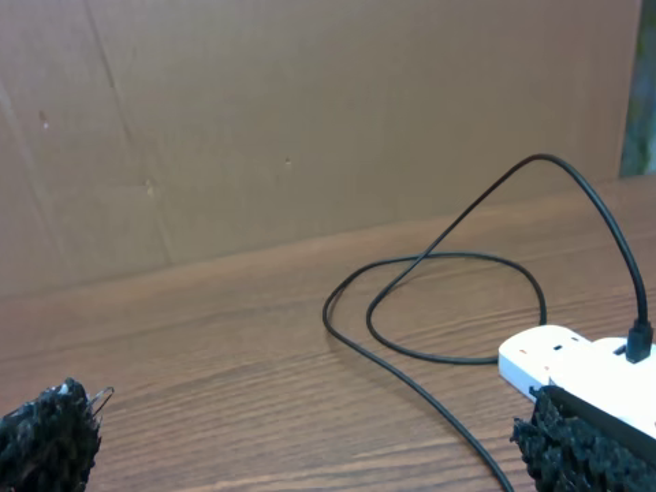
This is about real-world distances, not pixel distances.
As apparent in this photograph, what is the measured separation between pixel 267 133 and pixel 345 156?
109 millimetres

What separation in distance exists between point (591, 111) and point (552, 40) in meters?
0.12

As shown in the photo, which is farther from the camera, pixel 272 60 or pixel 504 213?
pixel 504 213

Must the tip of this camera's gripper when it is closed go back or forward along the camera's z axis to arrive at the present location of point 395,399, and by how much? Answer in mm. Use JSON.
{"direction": "forward", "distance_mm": 251}

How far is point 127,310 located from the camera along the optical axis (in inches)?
21.47

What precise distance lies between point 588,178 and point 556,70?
0.17 meters

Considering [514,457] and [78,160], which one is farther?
[78,160]

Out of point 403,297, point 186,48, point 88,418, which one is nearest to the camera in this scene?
point 88,418

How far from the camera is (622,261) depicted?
46.8 cm

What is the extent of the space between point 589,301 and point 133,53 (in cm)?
57.1

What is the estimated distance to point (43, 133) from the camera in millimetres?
552

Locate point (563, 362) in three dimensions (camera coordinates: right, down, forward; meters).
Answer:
(0.167, 0.083, 0.316)

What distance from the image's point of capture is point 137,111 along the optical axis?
55.6cm

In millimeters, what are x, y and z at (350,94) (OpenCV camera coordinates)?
(29, -196, 576)

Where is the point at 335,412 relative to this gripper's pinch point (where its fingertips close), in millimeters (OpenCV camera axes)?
(8, 94, 249)

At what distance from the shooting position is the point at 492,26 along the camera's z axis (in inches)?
22.09

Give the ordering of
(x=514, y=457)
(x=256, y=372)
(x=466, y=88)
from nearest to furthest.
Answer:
1. (x=514, y=457)
2. (x=256, y=372)
3. (x=466, y=88)

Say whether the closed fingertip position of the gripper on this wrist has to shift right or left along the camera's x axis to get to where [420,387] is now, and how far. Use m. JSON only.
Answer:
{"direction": "right", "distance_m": 0.073}

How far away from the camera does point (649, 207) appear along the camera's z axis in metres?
0.57

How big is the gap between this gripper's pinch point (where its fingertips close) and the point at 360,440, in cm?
24.7

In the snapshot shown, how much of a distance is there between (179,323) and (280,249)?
0.617 ft

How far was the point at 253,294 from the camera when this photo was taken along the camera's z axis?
53.3 centimetres

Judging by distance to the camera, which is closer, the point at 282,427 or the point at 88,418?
the point at 88,418

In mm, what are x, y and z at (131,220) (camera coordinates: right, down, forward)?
(-272, -35, 608)

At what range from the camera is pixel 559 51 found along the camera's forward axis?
58.2cm

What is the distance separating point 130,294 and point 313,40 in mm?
406

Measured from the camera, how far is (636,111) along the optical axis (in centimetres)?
63.7
